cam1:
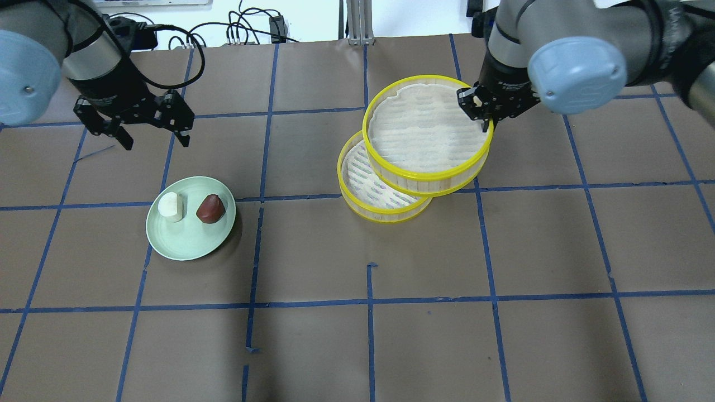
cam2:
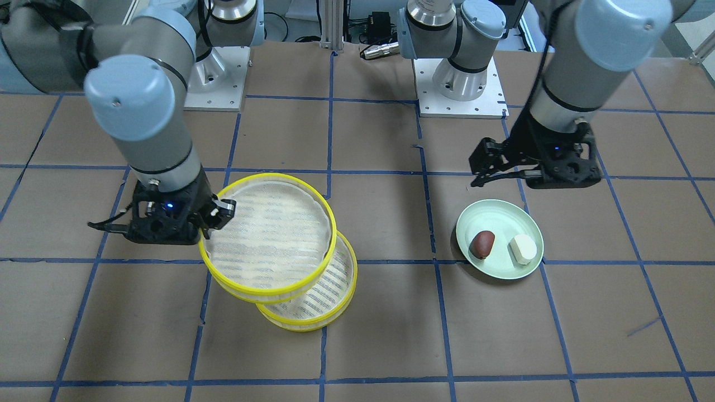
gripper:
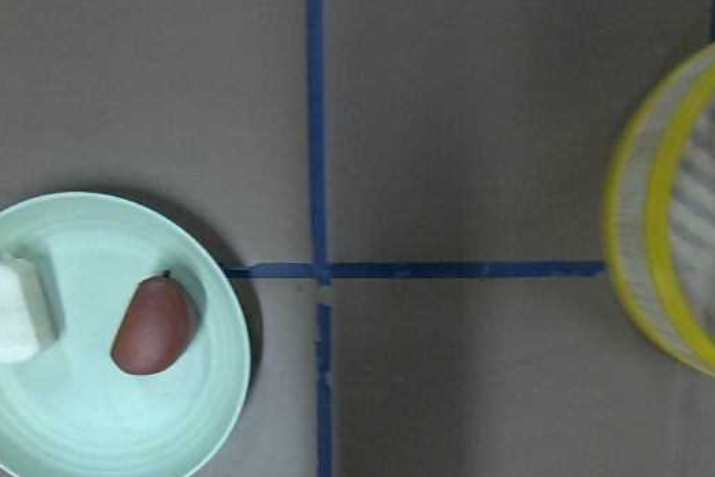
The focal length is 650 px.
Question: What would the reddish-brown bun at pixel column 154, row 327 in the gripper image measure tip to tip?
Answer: End to end, the reddish-brown bun at pixel column 154, row 327 in the gripper image spans about 0.063 m.

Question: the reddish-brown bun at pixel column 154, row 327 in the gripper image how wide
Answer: The reddish-brown bun at pixel column 154, row 327 in the gripper image is roughly 0.045 m across.

